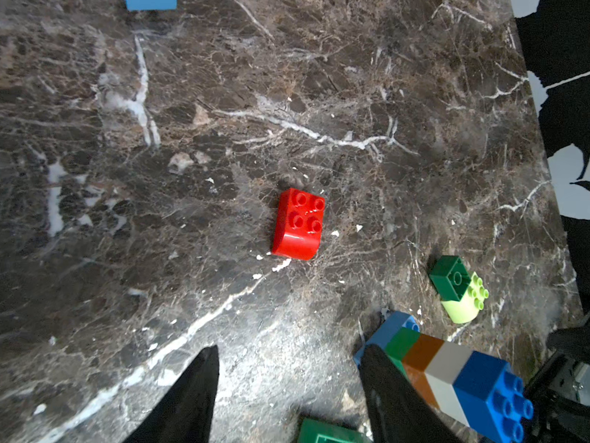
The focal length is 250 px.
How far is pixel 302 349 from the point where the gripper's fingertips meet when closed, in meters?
0.114

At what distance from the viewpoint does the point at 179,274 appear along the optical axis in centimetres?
16.2

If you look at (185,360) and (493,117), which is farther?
(493,117)

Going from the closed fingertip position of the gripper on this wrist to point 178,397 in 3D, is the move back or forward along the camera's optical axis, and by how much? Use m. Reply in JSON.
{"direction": "back", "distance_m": 0.028}

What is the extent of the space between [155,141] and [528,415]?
0.922 feet

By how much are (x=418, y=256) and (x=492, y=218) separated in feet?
0.535

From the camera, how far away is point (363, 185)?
24.6 cm

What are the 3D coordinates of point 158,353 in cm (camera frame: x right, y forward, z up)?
(-8.5, 15.3, -7.7)

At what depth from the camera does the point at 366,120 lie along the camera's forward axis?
0.841 feet

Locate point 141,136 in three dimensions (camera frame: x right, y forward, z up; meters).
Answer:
(-0.101, 0.158, 0.053)

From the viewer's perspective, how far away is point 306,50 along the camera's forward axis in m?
0.227

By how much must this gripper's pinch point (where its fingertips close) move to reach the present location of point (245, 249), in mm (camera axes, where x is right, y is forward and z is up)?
(-34, 88, 29)

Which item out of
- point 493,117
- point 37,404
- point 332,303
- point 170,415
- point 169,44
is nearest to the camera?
point 170,415

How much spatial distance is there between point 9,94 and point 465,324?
0.436 metres

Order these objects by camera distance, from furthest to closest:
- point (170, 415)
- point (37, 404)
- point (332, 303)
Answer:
1. point (332, 303)
2. point (37, 404)
3. point (170, 415)

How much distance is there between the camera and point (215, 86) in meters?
0.184

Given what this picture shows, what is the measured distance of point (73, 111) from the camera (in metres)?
0.142

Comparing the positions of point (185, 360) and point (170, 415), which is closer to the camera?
point (170, 415)

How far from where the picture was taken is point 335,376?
0.212 m

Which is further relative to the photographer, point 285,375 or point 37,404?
point 285,375

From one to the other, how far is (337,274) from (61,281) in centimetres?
18.9

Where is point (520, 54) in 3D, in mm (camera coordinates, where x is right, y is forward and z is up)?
(403, 451, 280)

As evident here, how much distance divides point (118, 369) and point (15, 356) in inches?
1.88

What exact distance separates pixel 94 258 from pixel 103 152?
6.0 cm

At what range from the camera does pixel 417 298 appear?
0.879 ft

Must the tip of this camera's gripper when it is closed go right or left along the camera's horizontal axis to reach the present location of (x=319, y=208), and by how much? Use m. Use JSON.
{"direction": "right", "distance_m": 0.022}

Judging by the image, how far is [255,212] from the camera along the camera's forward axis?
19.1 cm
